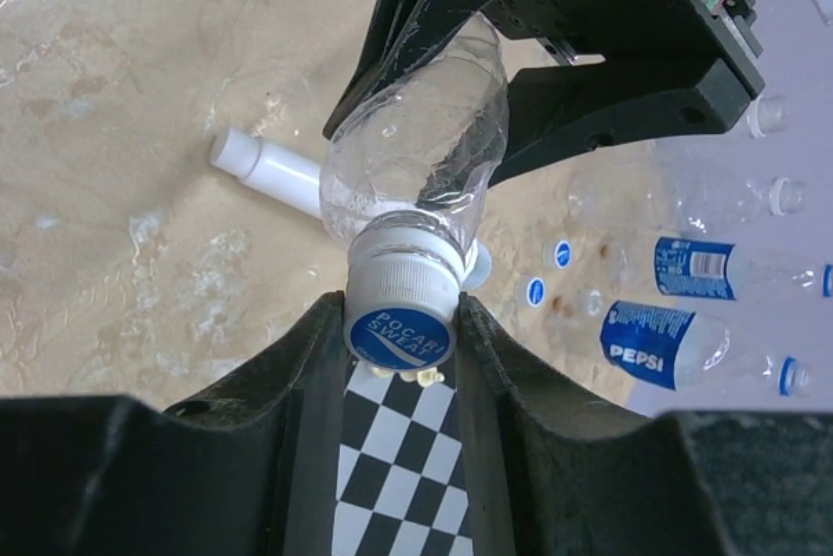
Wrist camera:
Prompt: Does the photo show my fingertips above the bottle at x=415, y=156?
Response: No.

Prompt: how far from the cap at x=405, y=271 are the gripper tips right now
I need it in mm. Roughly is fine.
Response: 21

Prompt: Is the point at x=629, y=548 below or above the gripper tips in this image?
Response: Below.

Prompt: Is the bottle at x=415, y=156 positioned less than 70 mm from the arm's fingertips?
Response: Yes.

